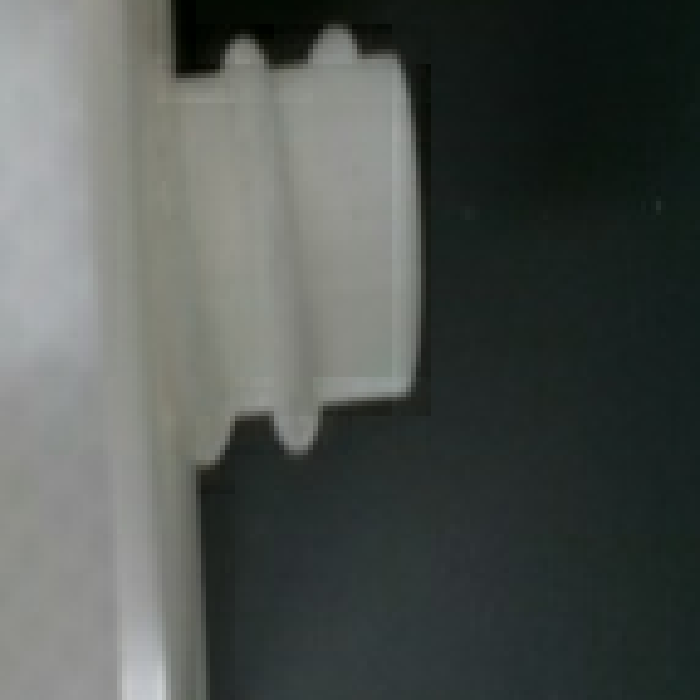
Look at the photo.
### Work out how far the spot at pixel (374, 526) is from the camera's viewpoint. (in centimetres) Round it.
12 centimetres.

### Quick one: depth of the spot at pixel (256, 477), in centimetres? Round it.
12 centimetres.

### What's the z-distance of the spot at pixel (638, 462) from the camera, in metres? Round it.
0.13 metres.

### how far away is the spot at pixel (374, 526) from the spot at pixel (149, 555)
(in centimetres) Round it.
6 centimetres.

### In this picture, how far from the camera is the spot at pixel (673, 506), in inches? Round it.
5 inches.

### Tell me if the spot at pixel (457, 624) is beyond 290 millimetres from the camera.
No.

